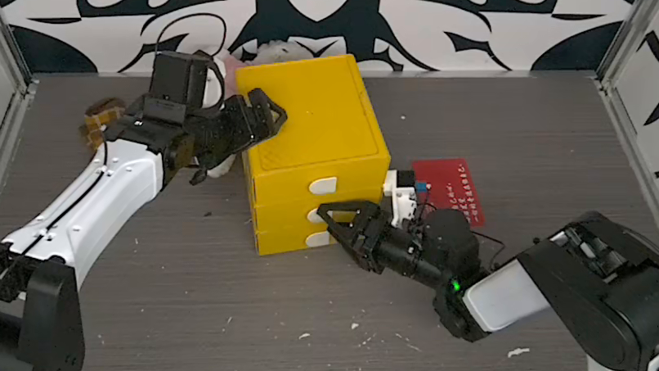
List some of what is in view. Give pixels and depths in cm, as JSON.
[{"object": "yellow plastic drawer cabinet", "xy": [329, 147], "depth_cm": 84.2}, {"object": "red postcard", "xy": [450, 185], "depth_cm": 106.3}, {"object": "brown plaid cloth item", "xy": [92, 127], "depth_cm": 112.6}]
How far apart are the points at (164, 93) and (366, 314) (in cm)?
45.9
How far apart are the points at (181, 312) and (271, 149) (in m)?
0.293
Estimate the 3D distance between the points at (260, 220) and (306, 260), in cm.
12.0
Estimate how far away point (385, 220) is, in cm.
83.7
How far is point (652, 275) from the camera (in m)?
0.546
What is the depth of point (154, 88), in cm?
71.5
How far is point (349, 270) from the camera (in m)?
0.968
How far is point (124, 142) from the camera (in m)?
0.631
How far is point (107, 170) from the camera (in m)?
0.585
